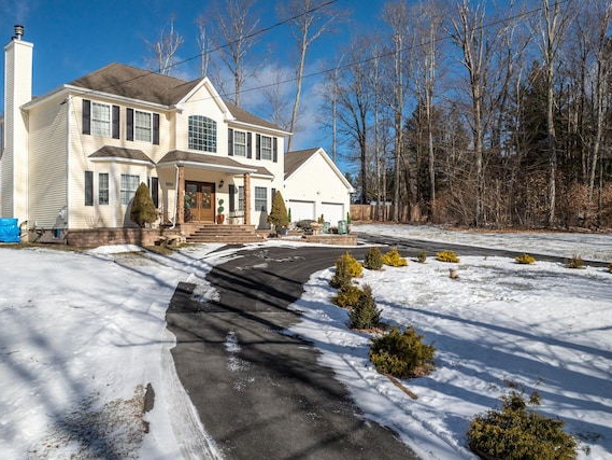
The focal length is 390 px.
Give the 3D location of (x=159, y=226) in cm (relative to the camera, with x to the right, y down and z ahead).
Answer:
(-609, -13, 1637)

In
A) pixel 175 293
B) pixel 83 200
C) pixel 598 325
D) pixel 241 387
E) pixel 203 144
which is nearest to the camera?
pixel 241 387

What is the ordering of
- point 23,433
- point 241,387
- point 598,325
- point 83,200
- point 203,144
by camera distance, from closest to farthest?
point 23,433, point 241,387, point 598,325, point 83,200, point 203,144

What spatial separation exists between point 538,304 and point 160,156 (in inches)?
617

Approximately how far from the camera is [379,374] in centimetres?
474

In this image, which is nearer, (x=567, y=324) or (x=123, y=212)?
(x=567, y=324)

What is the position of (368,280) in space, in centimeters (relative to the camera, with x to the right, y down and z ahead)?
(159, 129, 1003)

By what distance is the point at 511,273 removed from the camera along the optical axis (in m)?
11.0

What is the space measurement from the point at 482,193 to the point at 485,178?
1855 mm

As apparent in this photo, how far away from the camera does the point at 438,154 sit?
129 feet

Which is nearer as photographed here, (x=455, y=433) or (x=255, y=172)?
(x=455, y=433)

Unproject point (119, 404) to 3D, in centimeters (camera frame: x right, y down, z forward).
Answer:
(-180, 169, 380)

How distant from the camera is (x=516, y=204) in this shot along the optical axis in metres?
26.6

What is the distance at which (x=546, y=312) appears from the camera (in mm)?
6877

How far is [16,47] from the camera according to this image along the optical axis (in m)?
16.4

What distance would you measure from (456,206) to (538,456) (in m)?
28.0

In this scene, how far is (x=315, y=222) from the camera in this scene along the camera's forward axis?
2352 centimetres

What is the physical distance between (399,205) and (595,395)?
117ft

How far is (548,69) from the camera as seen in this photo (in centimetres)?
2632

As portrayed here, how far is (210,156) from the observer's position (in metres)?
18.5

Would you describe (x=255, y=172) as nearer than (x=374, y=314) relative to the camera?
No

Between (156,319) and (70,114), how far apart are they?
1241 centimetres

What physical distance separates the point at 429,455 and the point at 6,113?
21336 mm
